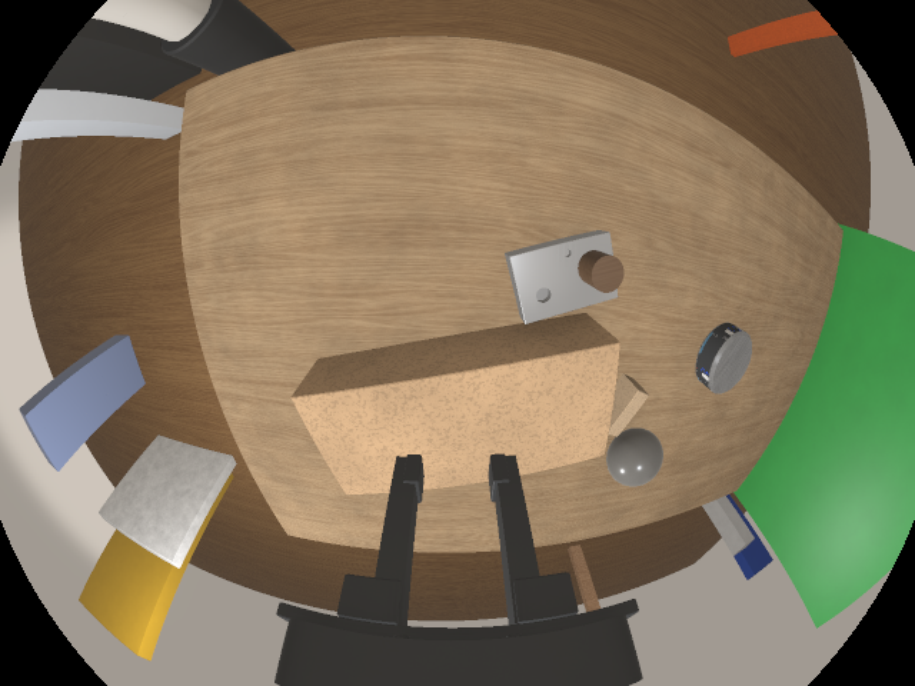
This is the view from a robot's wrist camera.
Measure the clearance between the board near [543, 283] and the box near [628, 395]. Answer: About 96 millimeters
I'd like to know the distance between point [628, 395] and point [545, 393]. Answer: About 122 millimeters
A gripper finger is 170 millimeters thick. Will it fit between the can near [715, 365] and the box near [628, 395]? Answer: No
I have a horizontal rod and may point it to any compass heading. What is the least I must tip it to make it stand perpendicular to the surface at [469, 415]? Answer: About 90°
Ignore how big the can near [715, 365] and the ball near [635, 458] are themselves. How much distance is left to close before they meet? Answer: About 89 millimeters
